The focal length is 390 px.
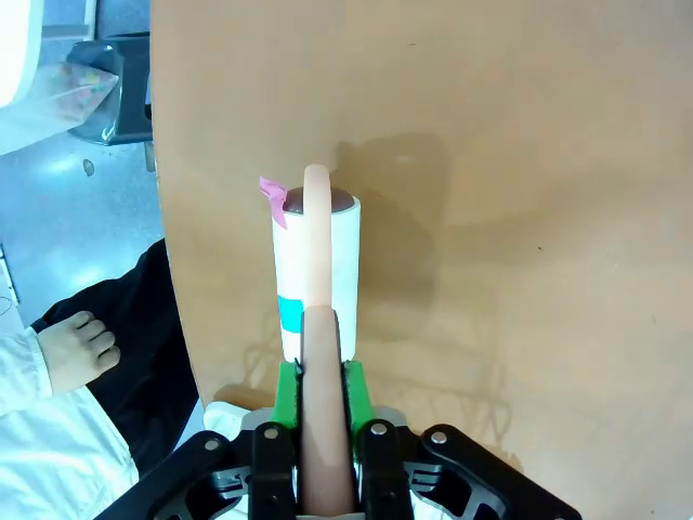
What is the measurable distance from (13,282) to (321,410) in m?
2.69

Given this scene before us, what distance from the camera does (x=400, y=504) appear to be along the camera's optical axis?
0.07 metres

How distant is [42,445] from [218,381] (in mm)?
315

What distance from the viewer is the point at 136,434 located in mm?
520

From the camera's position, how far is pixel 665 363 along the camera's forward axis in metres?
0.21

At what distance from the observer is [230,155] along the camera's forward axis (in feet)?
0.84

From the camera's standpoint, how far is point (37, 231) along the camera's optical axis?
145.0 centimetres

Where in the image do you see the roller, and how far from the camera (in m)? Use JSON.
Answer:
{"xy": [316, 260], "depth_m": 0.156}

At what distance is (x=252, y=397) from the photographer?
334mm

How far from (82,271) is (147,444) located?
123.1cm

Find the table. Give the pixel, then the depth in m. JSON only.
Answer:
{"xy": [520, 218], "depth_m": 0.212}

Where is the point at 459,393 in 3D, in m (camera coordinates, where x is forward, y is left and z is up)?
(0.287, -0.088, -0.099)

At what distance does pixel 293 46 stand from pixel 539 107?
0.475 feet

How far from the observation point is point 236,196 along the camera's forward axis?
266 mm

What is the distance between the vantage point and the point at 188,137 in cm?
25.7

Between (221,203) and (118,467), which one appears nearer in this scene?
(221,203)

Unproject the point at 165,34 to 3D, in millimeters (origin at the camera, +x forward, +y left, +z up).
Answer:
(223, 129, 164)

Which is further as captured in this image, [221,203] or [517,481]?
[221,203]

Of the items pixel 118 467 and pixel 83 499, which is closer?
pixel 83 499
